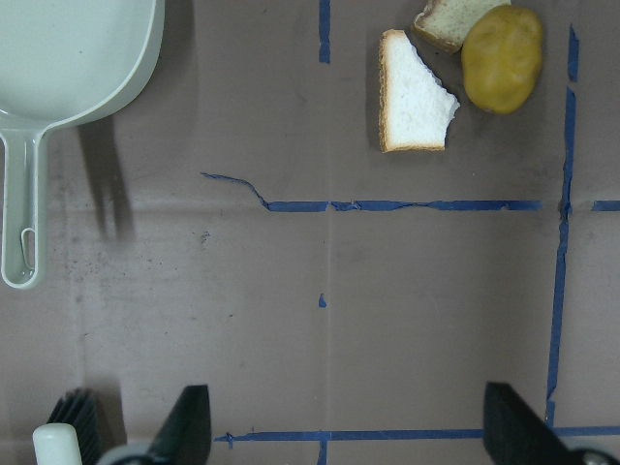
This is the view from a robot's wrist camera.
Tell me if pixel 185,69 is nearer to the camera than 20 cm. Reply YES or NO.
NO

So how far away from us is pixel 415,304 in this picture? Use cm. Answer in a sentence.
As far as I can tell, pixel 415,304 is 45.3 cm from the camera.

Estimate the distance between the camera and pixel 544,175. Use cm. Answer in a sentence.
As far as I can tell, pixel 544,175 is 43.8 cm from the camera.

Tell me how far into the scene pixel 331,195 sits, measured from the camera. Use cm. Tell me briefly.
The camera's distance to pixel 331,195 comes out to 43.7 cm.

Compute the norm of the vector from pixel 544,175 to pixel 585,216. Use cm. Answer in a sentence.
Measured point to point, pixel 544,175 and pixel 585,216 are 5.9 cm apart.

